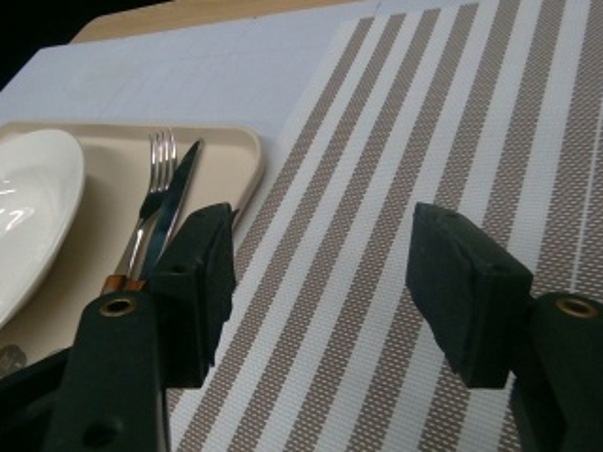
The surface at (x=370, y=136) is more remote from the camera than the surface at (x=570, y=176) by 5.6 cm.
The distance from the camera to the surface at (x=524, y=332) is 7.3 cm.
The surface at (x=191, y=294) is at a depth of 7.5 cm.
